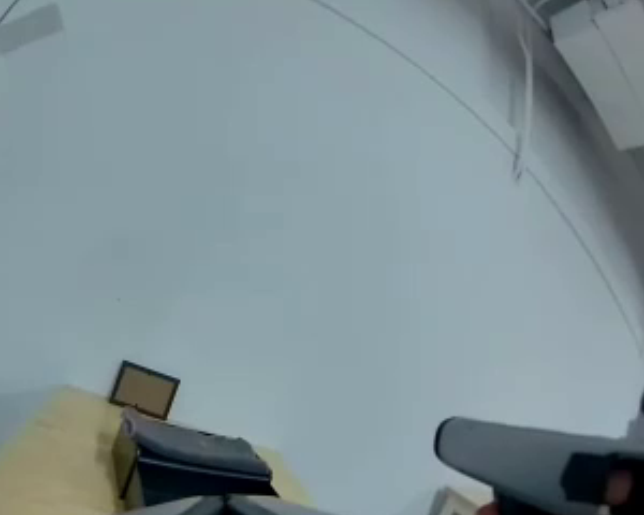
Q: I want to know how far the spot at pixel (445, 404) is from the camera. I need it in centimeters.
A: 114.0 centimeters.
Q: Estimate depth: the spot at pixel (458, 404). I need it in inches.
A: 46.3 inches.
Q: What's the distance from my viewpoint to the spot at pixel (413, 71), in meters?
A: 1.237 meters.
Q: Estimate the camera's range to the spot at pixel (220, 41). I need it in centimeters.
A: 87.2 centimeters.
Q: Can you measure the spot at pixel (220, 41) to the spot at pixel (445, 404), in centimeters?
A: 139.3 centimeters.
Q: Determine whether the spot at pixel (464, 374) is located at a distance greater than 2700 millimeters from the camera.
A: No.
